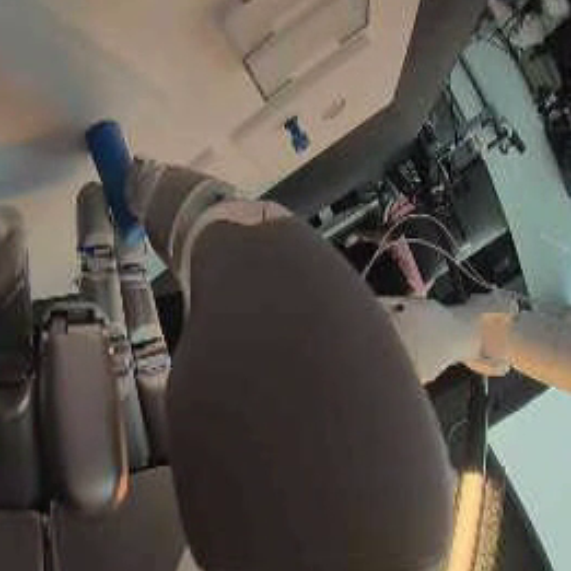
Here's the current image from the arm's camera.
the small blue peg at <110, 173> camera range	102 mm
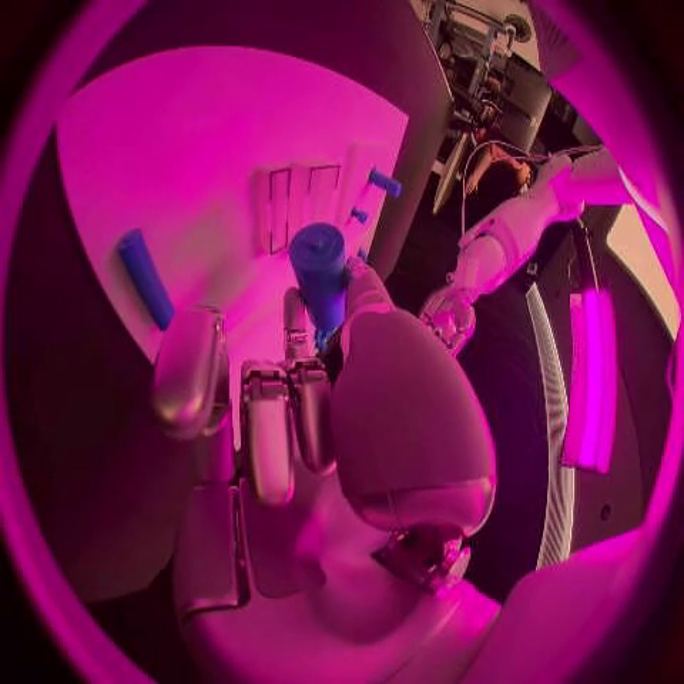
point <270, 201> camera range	119 mm
